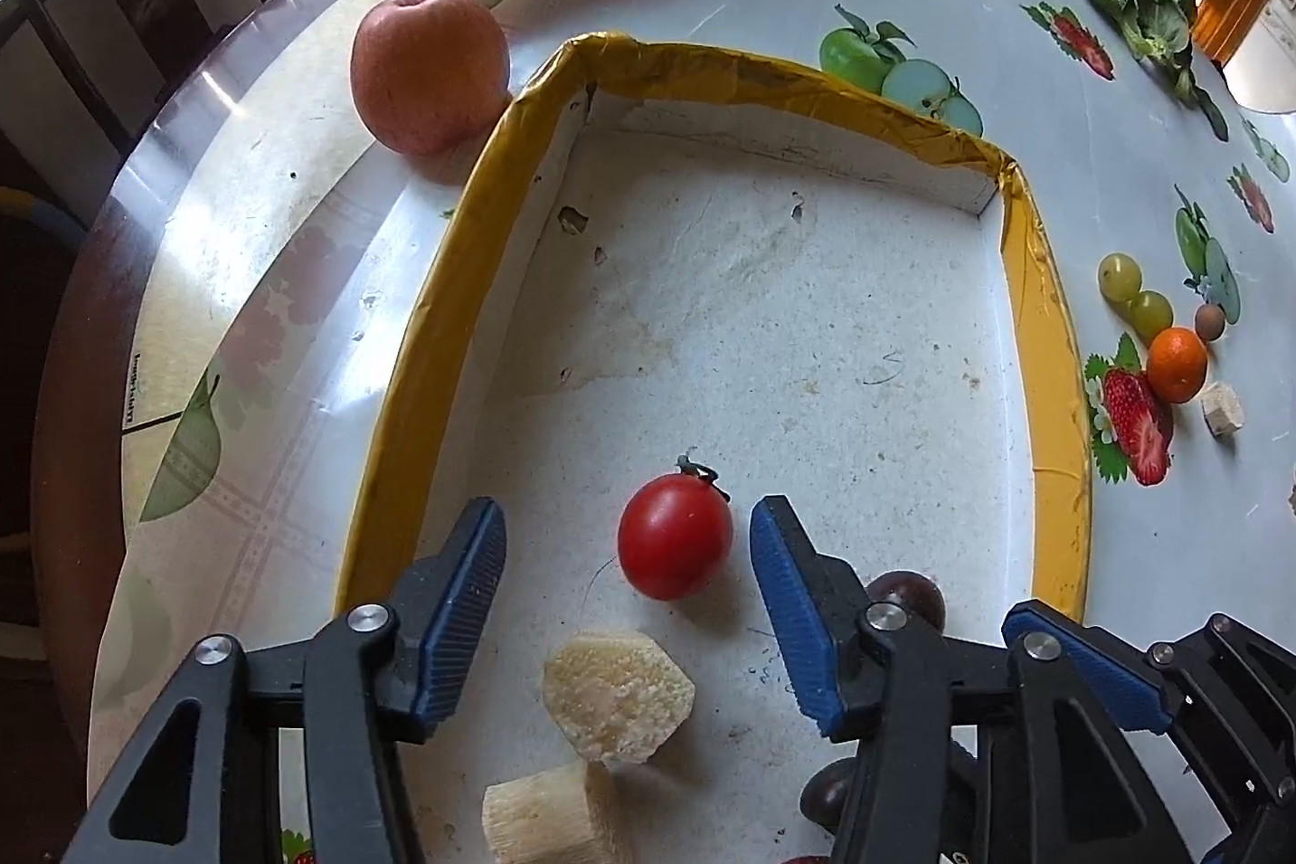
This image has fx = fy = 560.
The tomato at pixel (x=673, y=536) is how far from the tray at pixel (x=1047, y=350)?
~14 cm
Can you estimate how wide the tomato actually is?
~3 cm
Find the distance between the tomato and the camera.
~13 cm
Depth to the tray, please.
~15 cm
